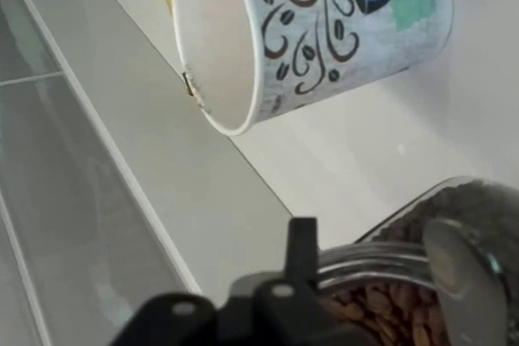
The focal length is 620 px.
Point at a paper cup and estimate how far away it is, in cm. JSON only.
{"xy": [309, 15], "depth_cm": 24.7}
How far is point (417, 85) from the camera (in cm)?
33.4
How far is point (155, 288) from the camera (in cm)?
43.8
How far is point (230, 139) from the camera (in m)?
0.571
